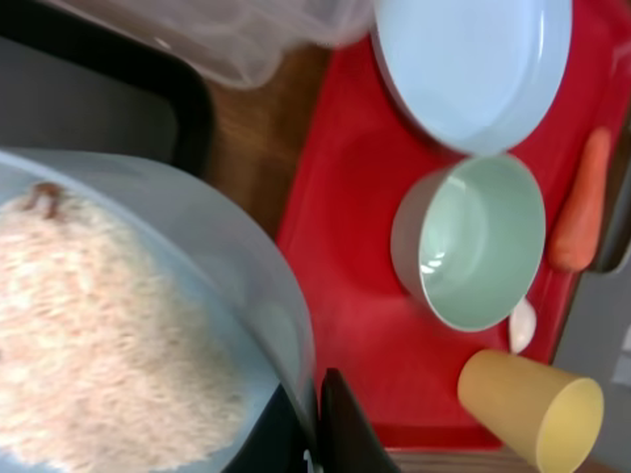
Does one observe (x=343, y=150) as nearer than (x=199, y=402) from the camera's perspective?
No

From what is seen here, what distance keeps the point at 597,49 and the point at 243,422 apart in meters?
0.432

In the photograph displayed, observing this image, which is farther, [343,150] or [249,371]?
[343,150]

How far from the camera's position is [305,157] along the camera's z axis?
260 millimetres

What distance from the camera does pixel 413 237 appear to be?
261 millimetres

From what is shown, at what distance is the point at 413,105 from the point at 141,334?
0.231m

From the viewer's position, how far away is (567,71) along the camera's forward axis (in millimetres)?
361

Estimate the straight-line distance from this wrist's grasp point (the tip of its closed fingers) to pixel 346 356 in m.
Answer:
0.210

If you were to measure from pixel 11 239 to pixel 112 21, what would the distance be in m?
0.146

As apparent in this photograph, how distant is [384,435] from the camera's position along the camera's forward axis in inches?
12.66

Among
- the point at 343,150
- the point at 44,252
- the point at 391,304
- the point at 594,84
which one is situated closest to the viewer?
the point at 44,252

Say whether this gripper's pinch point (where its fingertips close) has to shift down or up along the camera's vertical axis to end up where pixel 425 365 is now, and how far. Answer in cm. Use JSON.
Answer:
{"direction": "down", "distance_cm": 6.9}

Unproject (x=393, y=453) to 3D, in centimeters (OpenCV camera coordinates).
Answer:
(6.1, 17.1, 33.2)

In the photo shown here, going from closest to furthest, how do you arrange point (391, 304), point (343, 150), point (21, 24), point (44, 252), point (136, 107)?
1. point (44, 252)
2. point (21, 24)
3. point (136, 107)
4. point (343, 150)
5. point (391, 304)

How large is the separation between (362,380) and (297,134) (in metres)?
0.179

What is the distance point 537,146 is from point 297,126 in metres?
0.221

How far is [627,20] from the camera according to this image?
1.218 feet

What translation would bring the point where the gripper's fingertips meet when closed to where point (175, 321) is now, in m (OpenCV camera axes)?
(-0.036, -0.012, 0.017)

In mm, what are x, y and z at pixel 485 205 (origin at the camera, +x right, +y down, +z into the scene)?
(128, -23, 320)

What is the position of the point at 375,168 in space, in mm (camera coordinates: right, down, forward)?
(40, -45, 286)

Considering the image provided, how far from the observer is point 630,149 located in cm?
42.8

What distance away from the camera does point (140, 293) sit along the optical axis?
0.110 m

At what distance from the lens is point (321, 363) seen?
289 mm

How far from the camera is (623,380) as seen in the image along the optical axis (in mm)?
375

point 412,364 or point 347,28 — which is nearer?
point 347,28

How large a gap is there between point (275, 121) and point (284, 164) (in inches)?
1.01

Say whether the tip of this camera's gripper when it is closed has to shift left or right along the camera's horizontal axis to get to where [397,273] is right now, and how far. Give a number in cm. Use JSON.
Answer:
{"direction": "right", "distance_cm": 5.8}
